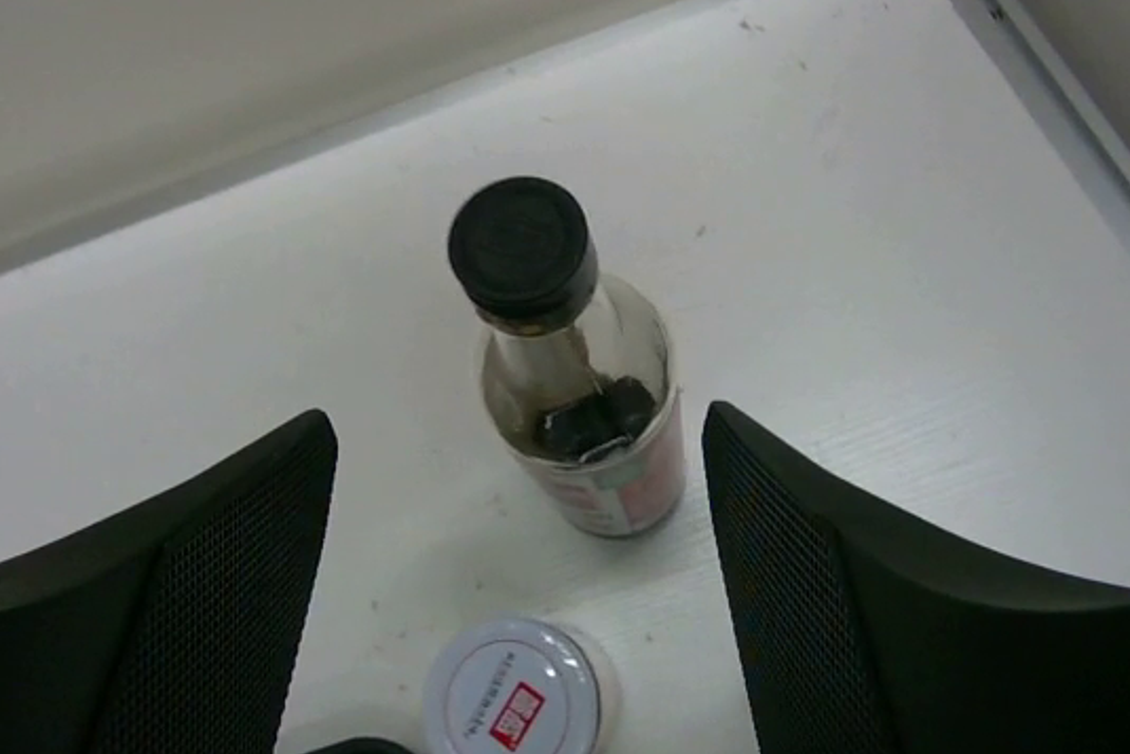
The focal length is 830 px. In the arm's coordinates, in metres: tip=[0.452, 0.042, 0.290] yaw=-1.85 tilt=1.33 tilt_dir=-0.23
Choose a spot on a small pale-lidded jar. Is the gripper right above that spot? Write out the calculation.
Small pale-lidded jar: at (524, 691)
Where the gripper would land: (647, 605)
Gap right in the picture ≈ -0.036 m
Gap up in the picture ≈ -0.038 m
Picture right, in the arm's axes = (cos(yaw), sin(yaw)) = (cos(-1.85), sin(-1.85)) = (-0.276, -0.961)
Picture up, in the arm's axes = (-sin(yaw), cos(yaw)) = (0.961, -0.276)
Move = gap right × picture right + gap up × picture up = -0.036 × (-0.276, -0.961) + (-0.038) × (0.961, -0.276) = (-0.027, 0.045) m
Goal = tip + move = (0.452, 0.042) + (-0.027, 0.045) = (0.425, 0.087) m
Distance to move = √((-0.027)² + 0.045²) = 0.052 m
Lined up (within 0.02 m)? 0.052 ≥ 0.02, so no
